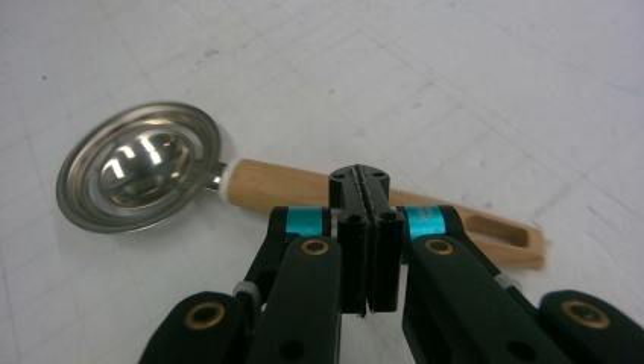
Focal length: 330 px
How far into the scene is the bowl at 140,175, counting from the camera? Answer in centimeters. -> 15.3cm
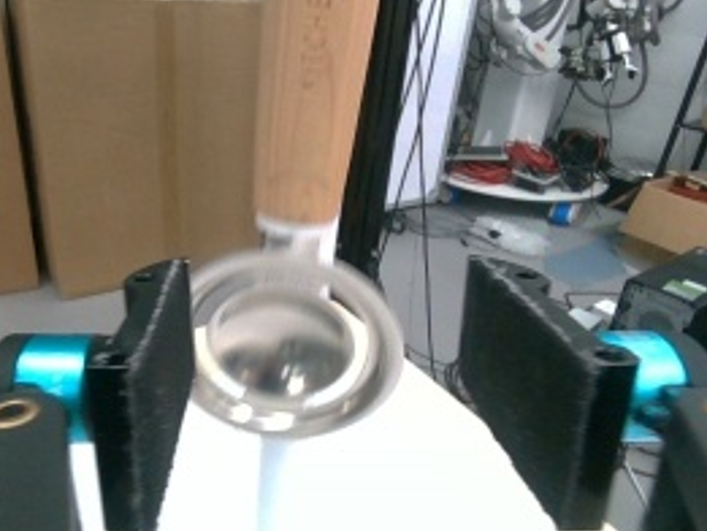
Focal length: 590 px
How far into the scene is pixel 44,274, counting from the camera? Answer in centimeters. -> 187.9cm
